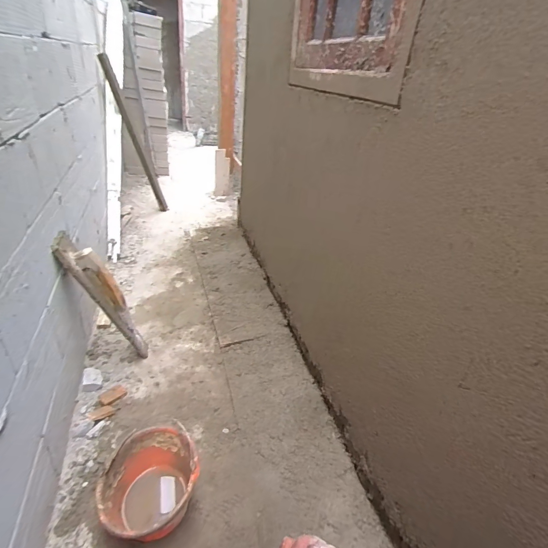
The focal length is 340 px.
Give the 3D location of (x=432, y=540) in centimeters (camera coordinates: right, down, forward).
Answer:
(32.8, 55.2, 71.2)

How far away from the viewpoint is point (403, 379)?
2.595 ft

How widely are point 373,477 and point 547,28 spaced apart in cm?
97.5

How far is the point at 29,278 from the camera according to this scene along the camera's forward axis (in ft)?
2.676

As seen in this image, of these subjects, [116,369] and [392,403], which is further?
[116,369]

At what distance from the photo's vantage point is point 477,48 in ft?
1.721

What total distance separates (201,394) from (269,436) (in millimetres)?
291

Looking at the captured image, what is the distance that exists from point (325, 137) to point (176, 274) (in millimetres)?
1136

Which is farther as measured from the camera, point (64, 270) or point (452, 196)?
point (64, 270)

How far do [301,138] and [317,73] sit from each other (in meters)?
0.233

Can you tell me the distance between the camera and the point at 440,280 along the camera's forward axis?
0.642m

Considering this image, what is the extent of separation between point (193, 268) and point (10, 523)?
1.347 meters

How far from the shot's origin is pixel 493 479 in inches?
22.25

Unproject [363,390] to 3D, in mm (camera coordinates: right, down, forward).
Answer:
(247, 318, 941)

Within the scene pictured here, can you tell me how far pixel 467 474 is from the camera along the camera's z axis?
617 mm

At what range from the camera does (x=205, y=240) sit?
7.117 ft

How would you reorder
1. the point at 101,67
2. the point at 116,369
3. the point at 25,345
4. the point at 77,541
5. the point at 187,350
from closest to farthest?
the point at 25,345 → the point at 77,541 → the point at 116,369 → the point at 187,350 → the point at 101,67

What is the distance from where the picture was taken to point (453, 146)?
1.917 ft

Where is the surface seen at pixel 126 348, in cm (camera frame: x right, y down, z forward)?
(-58.7, 29.6, 136.7)

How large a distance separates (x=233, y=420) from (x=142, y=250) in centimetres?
124.3

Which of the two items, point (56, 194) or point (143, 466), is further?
point (56, 194)

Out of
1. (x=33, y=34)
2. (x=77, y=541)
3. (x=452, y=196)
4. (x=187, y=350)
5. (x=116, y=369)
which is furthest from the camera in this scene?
(x=187, y=350)

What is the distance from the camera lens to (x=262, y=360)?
52.69 inches
